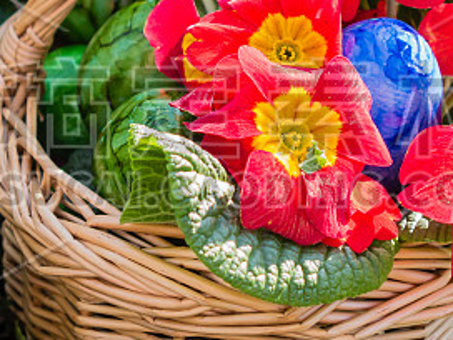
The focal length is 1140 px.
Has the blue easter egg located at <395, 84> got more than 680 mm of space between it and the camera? no
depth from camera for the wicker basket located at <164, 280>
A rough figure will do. 273 mm
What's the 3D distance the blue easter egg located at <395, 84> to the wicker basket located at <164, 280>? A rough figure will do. 76 mm
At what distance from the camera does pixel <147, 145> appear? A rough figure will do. 265 mm
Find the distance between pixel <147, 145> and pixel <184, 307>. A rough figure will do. 41 mm
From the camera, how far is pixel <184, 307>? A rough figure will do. 275 mm
